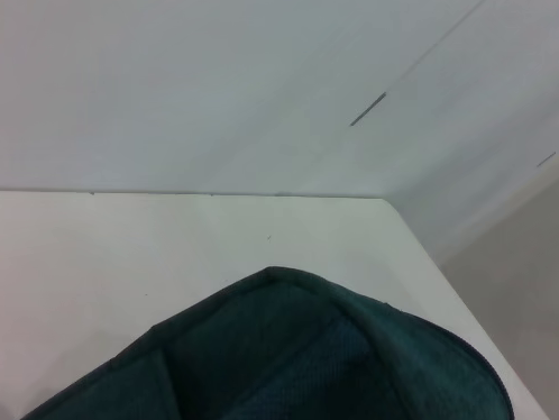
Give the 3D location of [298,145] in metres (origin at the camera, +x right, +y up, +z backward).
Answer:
(0.016, 0.055, -0.574)

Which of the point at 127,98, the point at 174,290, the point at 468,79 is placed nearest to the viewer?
the point at 127,98

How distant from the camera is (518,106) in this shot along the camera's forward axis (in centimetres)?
81.3

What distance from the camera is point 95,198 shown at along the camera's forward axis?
1.537 feet

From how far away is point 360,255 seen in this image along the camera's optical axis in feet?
2.32

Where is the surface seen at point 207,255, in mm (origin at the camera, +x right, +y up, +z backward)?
(-55, -35, -519)

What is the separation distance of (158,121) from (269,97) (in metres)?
0.09

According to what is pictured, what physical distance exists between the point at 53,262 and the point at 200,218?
0.15 meters

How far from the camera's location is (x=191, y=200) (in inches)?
21.53

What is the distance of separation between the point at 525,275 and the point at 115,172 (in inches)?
46.47

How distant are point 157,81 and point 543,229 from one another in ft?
3.98

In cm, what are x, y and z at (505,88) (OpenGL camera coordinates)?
(24.2, 13.1, -73.0)

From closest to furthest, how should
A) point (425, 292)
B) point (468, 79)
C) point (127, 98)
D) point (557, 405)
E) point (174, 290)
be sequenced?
point (127, 98) < point (174, 290) < point (468, 79) < point (425, 292) < point (557, 405)

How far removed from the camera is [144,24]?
347mm

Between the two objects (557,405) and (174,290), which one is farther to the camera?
(557,405)

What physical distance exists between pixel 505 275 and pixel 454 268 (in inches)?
4.33

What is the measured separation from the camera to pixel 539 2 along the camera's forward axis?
587 millimetres

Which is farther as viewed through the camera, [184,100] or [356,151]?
[356,151]

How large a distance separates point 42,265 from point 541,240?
1.24 meters

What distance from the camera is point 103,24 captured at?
0.33 meters

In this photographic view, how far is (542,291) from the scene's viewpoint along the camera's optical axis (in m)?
1.43

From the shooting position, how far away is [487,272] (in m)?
1.49

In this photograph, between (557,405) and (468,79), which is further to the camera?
(557,405)
